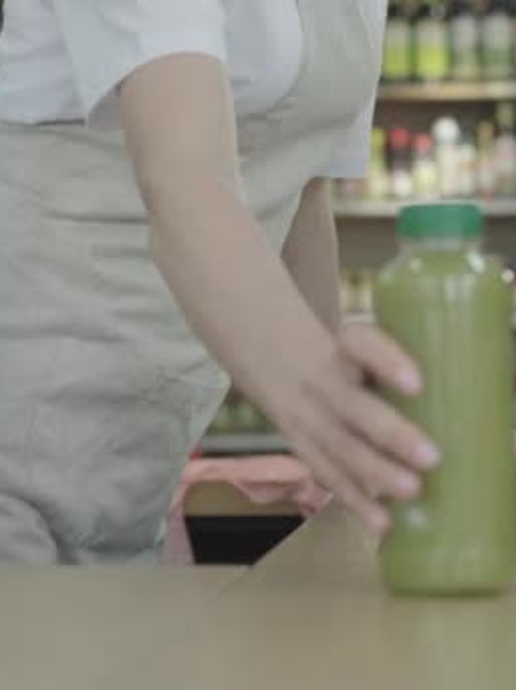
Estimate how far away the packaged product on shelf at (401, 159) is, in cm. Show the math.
Endpoints: (398, 127), (401, 199)
Physical size ≈ 22.0 cm
Size in the image = √((401 - 398)² + (199 - 127)²) = 72 px
Focal length ≈ 1750 px
Depth = focal length × physical size / size in the image = 1750 × 22.0 / 72 = 534.7 cm
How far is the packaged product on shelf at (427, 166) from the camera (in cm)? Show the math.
Endpoints: (422, 132), (427, 199)
Physical size ≈ 20.9 cm
Size in the image = √((427 - 422)² + (199 - 132)²) = 67 px
Depth = focal length × physical size / size in the image = 1750 × 20.9 / 67 = 545.9 cm
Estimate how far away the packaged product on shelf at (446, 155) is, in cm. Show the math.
Endpoints: (444, 116), (454, 196)
Physical size ≈ 25.0 cm
Size in the image = √((454 - 444)² + (196 - 116)²) = 81 px
Depth = focal length × physical size / size in the image = 1750 × 25.0 / 81 = 540.1 cm
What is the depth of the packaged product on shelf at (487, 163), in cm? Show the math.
Endpoints: (485, 119), (486, 197)
Physical size ≈ 24.3 cm
Size in the image = √((486 - 485)² + (197 - 119)²) = 78 px
Depth = focal length × physical size / size in the image = 1750 × 24.3 / 78 = 545.2 cm
